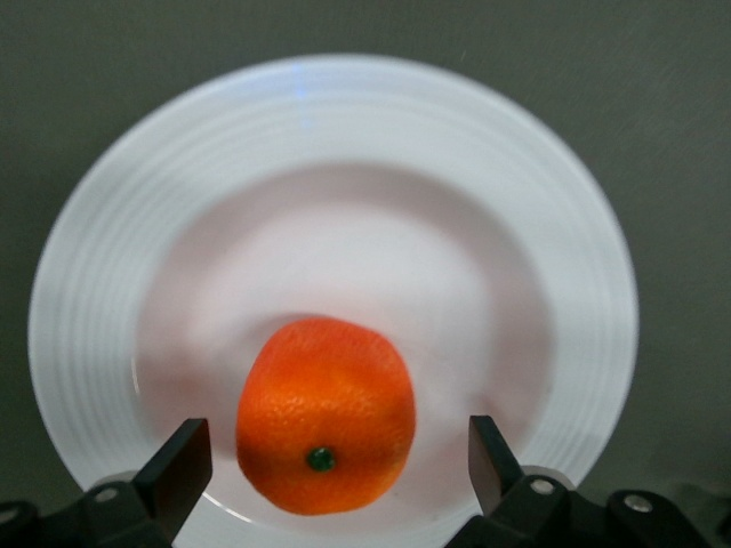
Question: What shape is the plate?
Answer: The plate is round.

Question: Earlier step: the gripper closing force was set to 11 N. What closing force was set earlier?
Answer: The gripper closing force was set to 11 N.

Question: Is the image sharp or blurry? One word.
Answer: Blurry

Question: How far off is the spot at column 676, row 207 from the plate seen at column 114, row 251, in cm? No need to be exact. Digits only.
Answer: 23

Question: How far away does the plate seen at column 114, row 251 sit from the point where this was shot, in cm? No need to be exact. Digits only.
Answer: 15

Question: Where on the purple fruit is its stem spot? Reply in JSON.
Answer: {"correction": "the fruit is orange, not purple", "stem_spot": "on the lower part of the fruit"}

